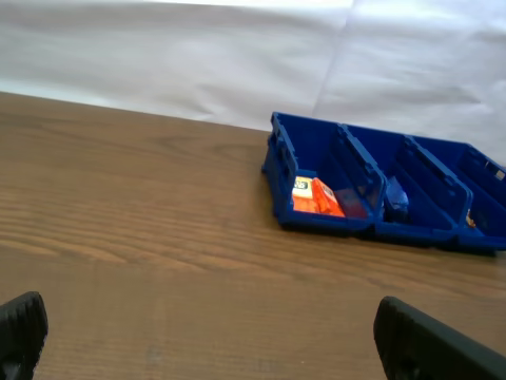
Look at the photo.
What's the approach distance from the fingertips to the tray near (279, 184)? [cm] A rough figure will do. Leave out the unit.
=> 29
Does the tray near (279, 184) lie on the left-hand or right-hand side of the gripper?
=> right
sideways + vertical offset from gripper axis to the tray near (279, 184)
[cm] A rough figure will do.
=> 7 right, then 10 down
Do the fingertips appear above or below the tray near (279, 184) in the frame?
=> below
